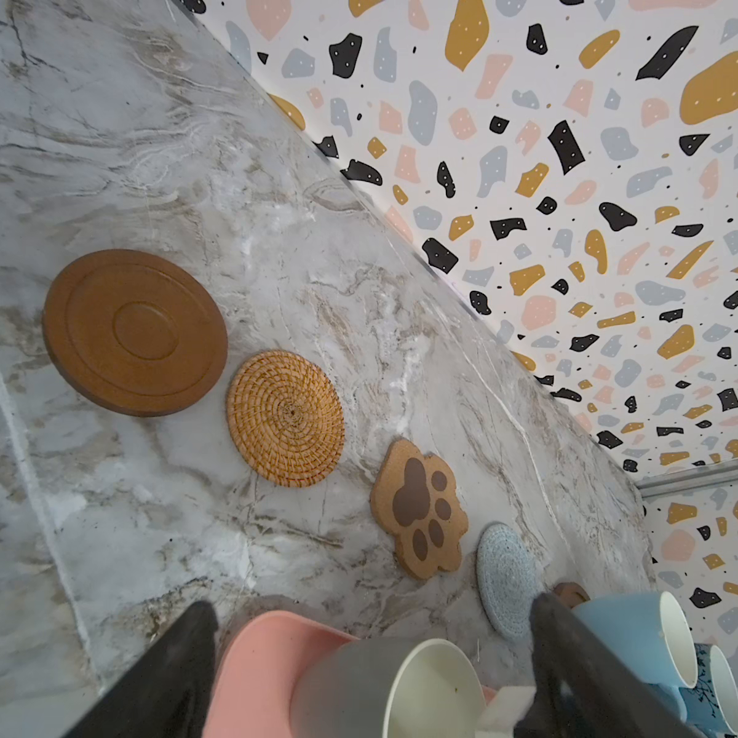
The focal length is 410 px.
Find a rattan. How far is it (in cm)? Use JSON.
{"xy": [286, 424], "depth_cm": 33.0}
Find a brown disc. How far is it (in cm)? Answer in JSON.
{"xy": [134, 331], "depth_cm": 27.3}
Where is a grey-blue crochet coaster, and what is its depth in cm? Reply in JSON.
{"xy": [508, 577], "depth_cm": 44.8}
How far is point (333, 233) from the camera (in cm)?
45.8
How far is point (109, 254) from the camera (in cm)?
27.5
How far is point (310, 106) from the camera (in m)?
0.493
